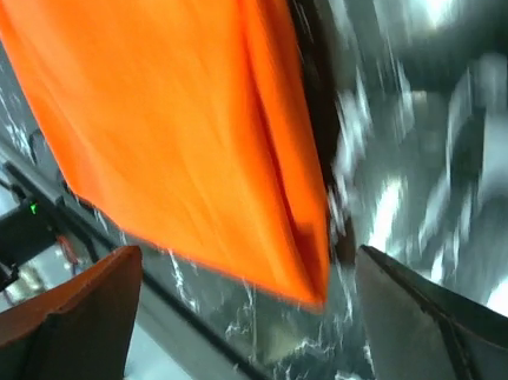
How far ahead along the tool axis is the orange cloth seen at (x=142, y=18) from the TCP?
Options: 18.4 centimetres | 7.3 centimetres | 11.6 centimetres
7.3 centimetres

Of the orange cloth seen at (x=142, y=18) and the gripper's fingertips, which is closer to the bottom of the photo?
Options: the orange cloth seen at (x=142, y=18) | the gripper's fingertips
the gripper's fingertips

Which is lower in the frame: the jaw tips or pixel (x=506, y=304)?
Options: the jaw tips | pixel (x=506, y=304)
pixel (x=506, y=304)

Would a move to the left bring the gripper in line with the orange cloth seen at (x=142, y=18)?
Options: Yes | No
Yes

